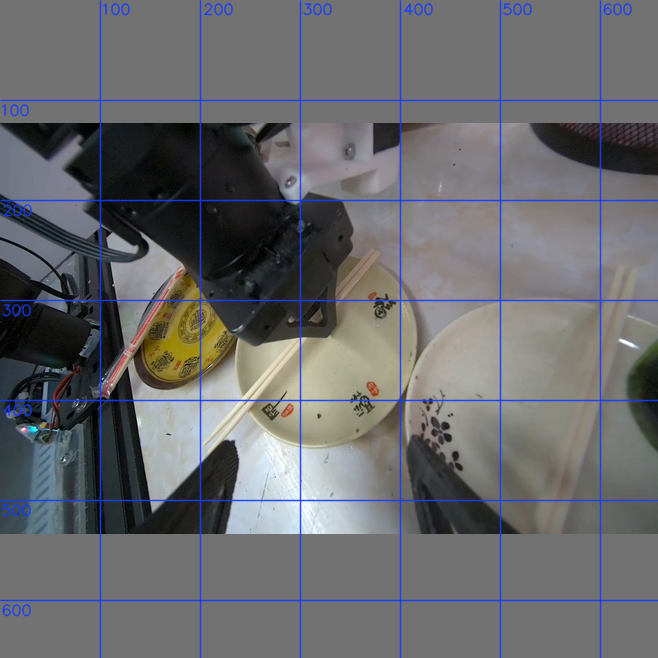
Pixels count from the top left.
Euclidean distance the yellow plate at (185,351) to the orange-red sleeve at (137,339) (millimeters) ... 55
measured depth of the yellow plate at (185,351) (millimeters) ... 251
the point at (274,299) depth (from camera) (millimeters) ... 88
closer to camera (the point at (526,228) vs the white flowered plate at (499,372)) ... white flowered plate at (499,372)
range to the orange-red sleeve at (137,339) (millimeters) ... 254
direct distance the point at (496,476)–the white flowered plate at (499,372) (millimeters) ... 56
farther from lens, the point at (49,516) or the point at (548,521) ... point at (49,516)
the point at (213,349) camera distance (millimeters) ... 239
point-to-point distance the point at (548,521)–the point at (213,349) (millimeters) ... 260
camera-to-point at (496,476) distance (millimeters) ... 129
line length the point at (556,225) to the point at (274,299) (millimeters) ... 230
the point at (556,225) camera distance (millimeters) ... 178
